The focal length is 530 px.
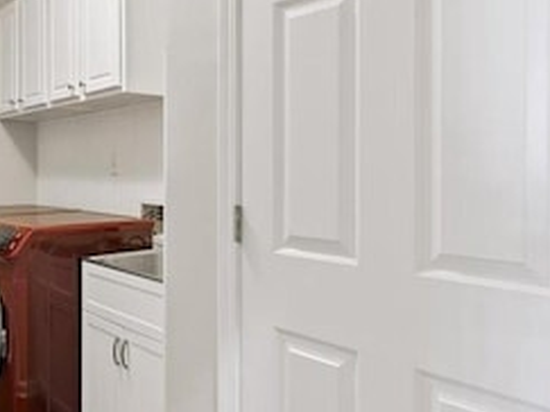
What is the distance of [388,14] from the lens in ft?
3.60

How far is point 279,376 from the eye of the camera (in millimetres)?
1315

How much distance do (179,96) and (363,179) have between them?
601mm

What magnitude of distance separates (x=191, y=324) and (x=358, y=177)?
647mm

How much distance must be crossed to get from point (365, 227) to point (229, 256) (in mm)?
372

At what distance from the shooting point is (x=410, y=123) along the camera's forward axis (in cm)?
109

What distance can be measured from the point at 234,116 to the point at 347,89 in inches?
11.9

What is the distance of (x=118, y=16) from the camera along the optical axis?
2306 mm

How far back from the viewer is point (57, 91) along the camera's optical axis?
2666 millimetres

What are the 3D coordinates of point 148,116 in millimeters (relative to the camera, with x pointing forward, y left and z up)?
(2689, 682, 472)

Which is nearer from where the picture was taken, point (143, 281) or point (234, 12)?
point (234, 12)

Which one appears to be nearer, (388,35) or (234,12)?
(388,35)

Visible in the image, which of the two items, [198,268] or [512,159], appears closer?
[512,159]

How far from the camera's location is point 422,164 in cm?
109

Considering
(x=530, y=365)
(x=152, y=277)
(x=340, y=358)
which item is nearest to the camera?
(x=530, y=365)

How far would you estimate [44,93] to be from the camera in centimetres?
276

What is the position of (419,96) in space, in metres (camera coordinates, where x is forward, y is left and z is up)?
(1.08, -0.25, 0.21)

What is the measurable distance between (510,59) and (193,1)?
2.62 feet

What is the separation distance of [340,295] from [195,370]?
0.52m

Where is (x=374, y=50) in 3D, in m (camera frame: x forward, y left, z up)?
(1.12, -0.18, 0.31)

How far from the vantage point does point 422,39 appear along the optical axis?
107cm

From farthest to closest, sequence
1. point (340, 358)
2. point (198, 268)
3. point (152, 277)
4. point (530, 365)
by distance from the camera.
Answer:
1. point (152, 277)
2. point (198, 268)
3. point (340, 358)
4. point (530, 365)

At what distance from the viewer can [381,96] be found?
112cm
